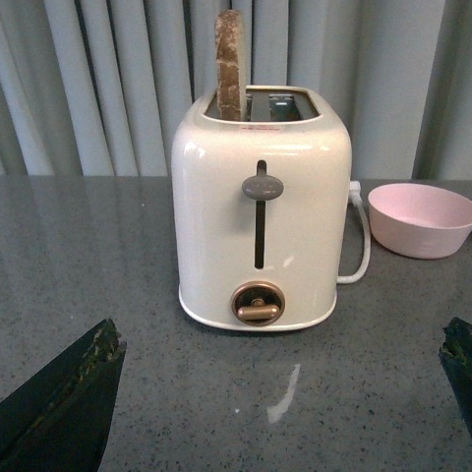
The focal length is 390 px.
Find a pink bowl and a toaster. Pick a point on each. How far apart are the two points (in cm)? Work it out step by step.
Pink bowl: pixel (411, 226), depth ≈ 39.4 cm
Toaster: pixel (261, 182), depth ≈ 23.1 cm
Offset in the image plane ≈ 16.2 cm
Depth offset = 39.4 − 23.1 = 16.3 cm
Distance = √(offset in the image plane² + depth offset²) = √(16.2² + 16.3²) = 23.0 cm
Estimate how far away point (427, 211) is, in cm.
48.1
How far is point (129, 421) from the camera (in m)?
0.250
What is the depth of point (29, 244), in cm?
45.0
